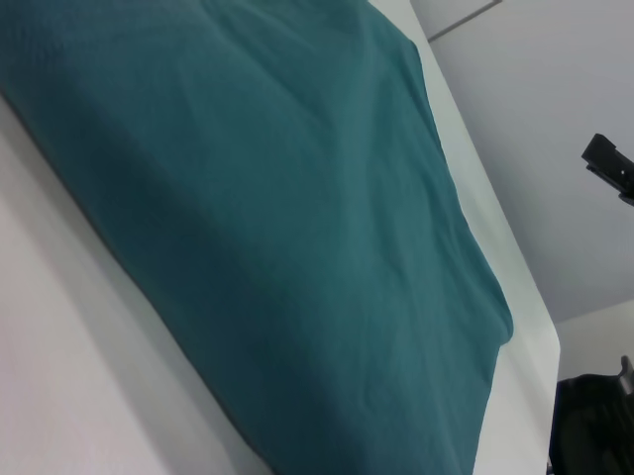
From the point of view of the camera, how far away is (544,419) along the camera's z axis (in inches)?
20.49

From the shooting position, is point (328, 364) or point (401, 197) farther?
point (401, 197)

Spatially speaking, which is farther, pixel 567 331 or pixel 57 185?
pixel 567 331

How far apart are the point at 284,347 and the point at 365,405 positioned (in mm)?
33

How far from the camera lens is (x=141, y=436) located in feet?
0.51

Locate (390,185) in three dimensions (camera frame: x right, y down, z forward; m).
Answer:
(0.038, -0.026, 0.281)

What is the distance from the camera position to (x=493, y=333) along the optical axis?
0.34 m

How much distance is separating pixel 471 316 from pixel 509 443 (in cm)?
14.7

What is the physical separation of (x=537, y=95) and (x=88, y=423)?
69.5cm

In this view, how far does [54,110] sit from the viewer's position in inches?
6.29

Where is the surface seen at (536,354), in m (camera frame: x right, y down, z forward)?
(0.217, 0.109, 0.585)

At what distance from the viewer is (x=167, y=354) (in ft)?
0.57

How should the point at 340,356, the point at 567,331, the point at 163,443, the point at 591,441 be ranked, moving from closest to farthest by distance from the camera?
1. the point at 163,443
2. the point at 340,356
3. the point at 591,441
4. the point at 567,331

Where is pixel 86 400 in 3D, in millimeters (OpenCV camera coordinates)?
(-54, 38, 146)

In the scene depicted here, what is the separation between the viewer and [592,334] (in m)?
2.35

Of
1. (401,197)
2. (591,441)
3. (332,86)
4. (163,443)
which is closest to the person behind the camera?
(163,443)

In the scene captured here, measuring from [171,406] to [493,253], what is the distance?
0.48m

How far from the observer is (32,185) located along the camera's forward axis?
0.16 meters

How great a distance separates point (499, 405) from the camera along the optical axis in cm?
42.8

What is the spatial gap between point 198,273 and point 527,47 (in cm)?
65.6

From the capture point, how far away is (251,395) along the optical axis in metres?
0.18

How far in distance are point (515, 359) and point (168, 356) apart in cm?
40.6

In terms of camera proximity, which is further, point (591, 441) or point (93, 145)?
point (591, 441)
